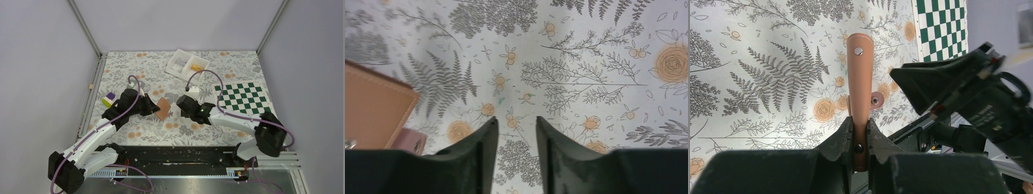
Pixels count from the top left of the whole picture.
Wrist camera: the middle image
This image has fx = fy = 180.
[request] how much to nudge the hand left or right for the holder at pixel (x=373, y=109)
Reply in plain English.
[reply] For the fingers to line up with the holder at pixel (x=373, y=109), the hand should shift 10.0cm to the left.
